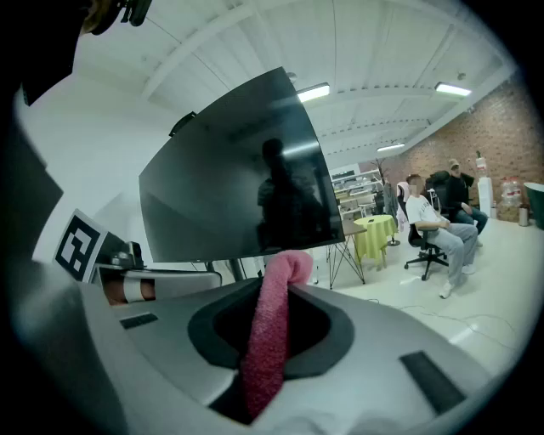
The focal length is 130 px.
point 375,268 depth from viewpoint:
5 feet.
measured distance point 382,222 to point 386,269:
2 feet.
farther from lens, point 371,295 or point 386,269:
Point 386,269.
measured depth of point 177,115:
4 feet.
